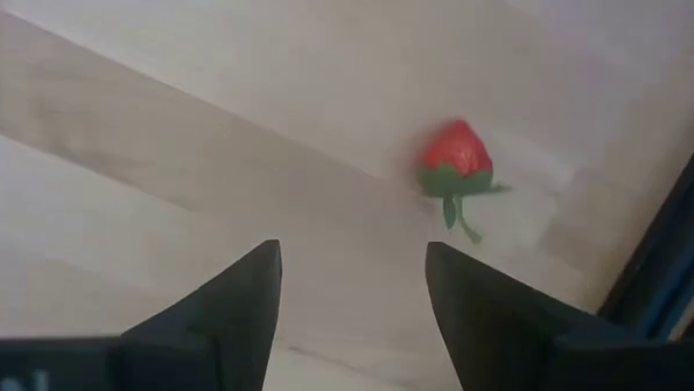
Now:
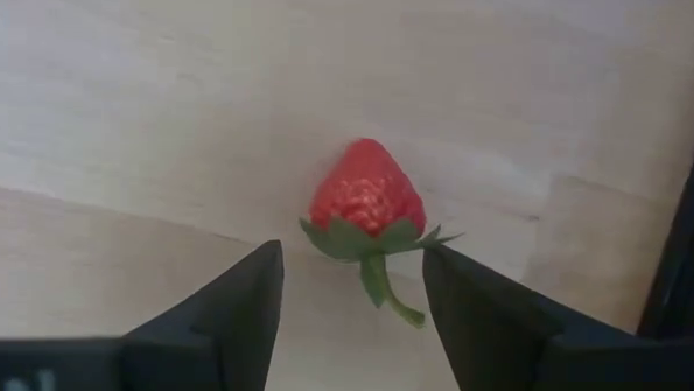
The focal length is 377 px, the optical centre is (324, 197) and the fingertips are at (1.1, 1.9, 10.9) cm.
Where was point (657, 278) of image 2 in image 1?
[637, 250]
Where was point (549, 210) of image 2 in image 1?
[570, 190]
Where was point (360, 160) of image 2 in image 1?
[459, 132]
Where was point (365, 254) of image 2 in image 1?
[450, 191]
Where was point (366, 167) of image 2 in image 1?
[462, 136]
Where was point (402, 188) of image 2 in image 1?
[482, 152]
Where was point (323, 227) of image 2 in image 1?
[434, 168]
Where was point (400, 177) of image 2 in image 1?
[481, 146]
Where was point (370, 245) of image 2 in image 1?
[457, 185]
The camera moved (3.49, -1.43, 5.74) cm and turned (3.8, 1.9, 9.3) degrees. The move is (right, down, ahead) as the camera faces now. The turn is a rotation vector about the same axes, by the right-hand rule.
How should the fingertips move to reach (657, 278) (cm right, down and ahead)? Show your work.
Match in image 1: (637, 250)
Lens distortion: small
Without the rotation = (637, 250) rotated by (-3.8, -1.9, -9.3) degrees = (625, 224)
Parallax in y = 224 - 278 = -54 px
Pixels from centre = 224 - 197 = 27 px
Depth = (focal length × move down - pixels from centre × move ahead) / parallax = (377 × (-1.43) - 27 × 5.74) / (-54) = (-539.11 - 154.98) / (-54) = -694.09 / (-54) = 12.9 cm
Right of the camera ≈ 11.6 cm
Down from the camera ≈ 2.8 cm
From the fingertips = (right, down, depth) - fingertips = (11.6, 2.8, 12.9) - (1.1, 1.9, 10.9) = (10.5, 0.9, 2.0) cm
Between the fingers? no
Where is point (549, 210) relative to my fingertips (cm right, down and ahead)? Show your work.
Match in image 1: (570, 190)
Lens distortion: small
Without the rotation = (570, 190) rotated by (-3.8, -1.9, -9.3) degrees = (550, 177)
Parallax in y = 177 - 210 = -33 px
Pixels from centre = 177 - 197 = -20 px
Depth = (focal length × move down - pixels from centre × move ahead) / parallax = (377 × (-1.43) - (-20) × 5.74) / (-33) = (-539.11 - (-114.8)) / (-33) = -424.31 / (-33) = 12.9 cm
Right of the camera = (x - centre x) × depth / focal length = (549 - 324) × 12.9 / 377 = 7.7 cm
Down from the camera = (y - centre y) × depth / focal length = (210 - 197) × 12.9 / 377 = 0.4 cm
From the fingertips = (right, down, depth) - fingertips = (7.7, 0.4, 12.9) - (1.1, 1.9, 10.9) = (6.6, -1.5, 2.0) cm
Between the fingers? no
